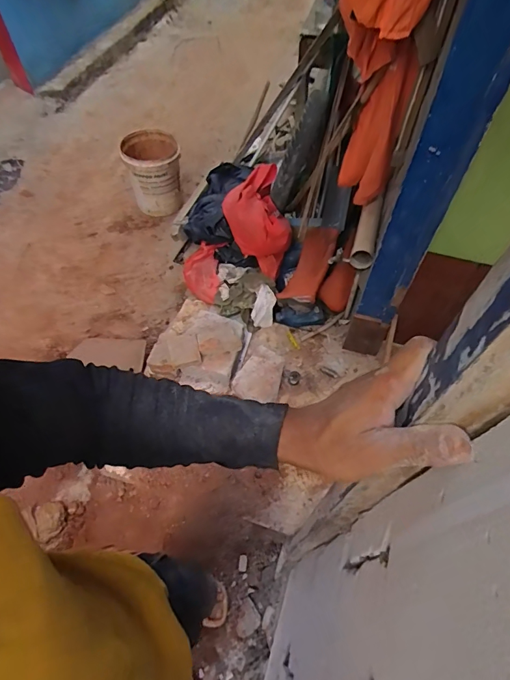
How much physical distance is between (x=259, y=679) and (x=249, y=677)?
0.175 feet

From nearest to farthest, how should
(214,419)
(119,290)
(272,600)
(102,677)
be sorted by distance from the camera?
(102,677)
(214,419)
(272,600)
(119,290)

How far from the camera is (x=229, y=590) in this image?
1245 millimetres

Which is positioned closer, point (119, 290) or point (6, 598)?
point (6, 598)

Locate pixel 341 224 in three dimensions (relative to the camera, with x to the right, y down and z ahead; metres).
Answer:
(0.351, -0.470, 1.625)

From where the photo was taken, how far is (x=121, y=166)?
2210 mm

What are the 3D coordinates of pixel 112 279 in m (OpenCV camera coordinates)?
(-0.721, -0.304, 2.023)

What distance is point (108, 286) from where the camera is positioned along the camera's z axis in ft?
6.555

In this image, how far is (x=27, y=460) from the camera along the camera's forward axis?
0.346 meters

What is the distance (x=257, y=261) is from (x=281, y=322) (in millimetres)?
281

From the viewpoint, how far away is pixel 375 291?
136.5 centimetres

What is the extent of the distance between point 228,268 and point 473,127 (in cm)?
107.7

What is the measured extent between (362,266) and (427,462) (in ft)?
4.186

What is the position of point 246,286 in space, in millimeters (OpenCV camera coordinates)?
(-37, -223, 1679)

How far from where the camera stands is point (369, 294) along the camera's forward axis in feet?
4.529

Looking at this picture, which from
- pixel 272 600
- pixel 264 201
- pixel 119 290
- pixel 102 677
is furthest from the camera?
pixel 119 290

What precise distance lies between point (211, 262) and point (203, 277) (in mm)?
82

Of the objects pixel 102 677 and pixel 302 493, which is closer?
pixel 102 677

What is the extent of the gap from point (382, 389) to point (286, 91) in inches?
88.23

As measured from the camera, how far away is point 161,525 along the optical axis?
4.249 feet

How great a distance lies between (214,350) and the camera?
1.473 meters

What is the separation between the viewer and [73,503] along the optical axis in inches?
57.66

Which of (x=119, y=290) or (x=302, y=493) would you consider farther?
(x=119, y=290)
